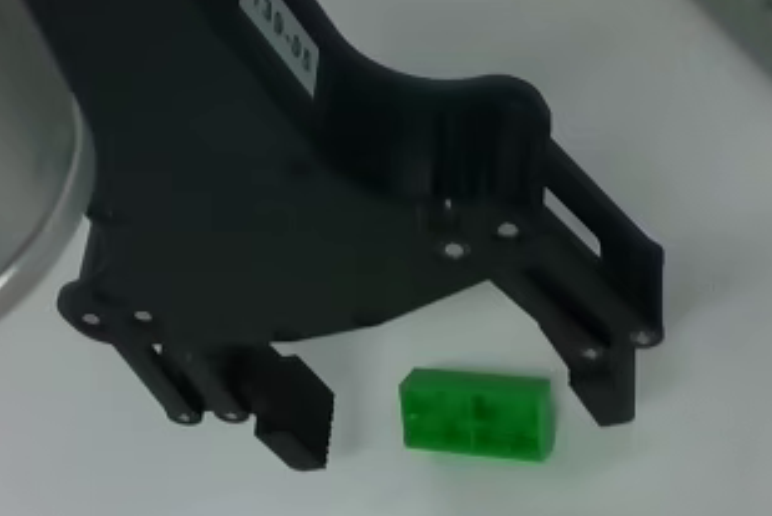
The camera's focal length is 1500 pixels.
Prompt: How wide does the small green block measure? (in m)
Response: 0.02 metres

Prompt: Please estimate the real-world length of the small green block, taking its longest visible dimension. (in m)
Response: 0.03 metres

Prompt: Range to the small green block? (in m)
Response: 0.32 metres

